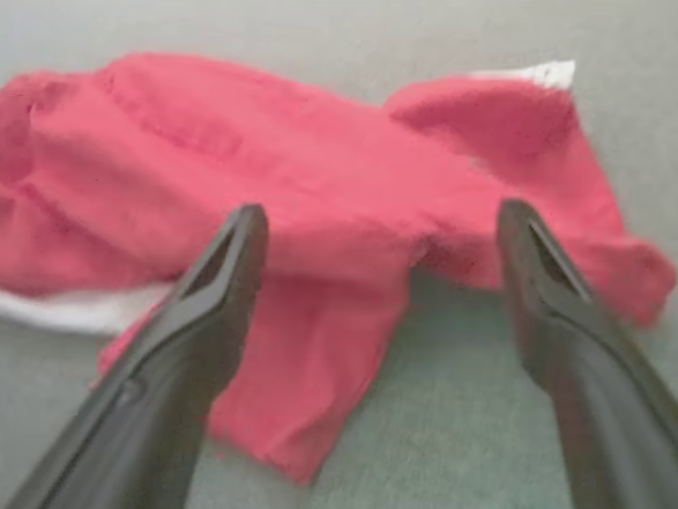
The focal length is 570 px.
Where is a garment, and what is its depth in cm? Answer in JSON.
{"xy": [92, 172], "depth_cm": 22.9}
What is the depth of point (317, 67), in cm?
36.0
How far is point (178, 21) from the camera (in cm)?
45.5
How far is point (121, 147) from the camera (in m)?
0.221
